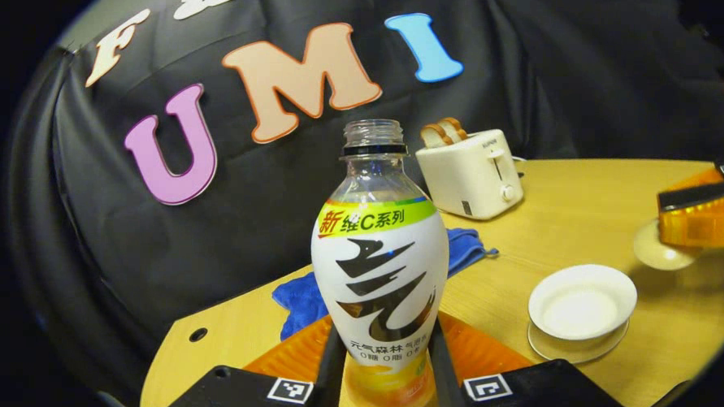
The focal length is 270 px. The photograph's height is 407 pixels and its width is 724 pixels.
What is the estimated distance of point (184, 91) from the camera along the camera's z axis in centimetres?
52.2

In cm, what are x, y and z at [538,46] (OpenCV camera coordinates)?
(57.5, -60.9, 57.0)

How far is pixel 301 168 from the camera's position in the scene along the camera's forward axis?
64.4 centimetres

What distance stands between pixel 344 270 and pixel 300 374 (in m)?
0.051

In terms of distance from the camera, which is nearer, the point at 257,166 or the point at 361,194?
the point at 361,194

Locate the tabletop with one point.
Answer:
(574,216)

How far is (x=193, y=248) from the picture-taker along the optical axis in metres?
0.579

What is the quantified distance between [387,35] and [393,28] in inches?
1.47

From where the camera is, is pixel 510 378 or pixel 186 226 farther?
pixel 186 226

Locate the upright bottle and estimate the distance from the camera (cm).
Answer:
(380,273), 7.7 cm

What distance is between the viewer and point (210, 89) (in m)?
0.543

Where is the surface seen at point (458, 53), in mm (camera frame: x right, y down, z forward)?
(311, -578, 694)

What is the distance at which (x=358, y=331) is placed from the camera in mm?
90

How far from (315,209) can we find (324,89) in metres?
0.365

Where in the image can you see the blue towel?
(464, 247)

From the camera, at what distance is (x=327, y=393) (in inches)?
2.68

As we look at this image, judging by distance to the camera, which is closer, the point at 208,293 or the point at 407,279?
the point at 407,279

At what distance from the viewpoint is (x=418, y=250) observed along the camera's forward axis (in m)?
0.079

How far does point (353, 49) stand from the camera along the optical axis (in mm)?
640

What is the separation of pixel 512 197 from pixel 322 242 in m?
0.420

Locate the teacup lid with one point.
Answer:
[663, 248]
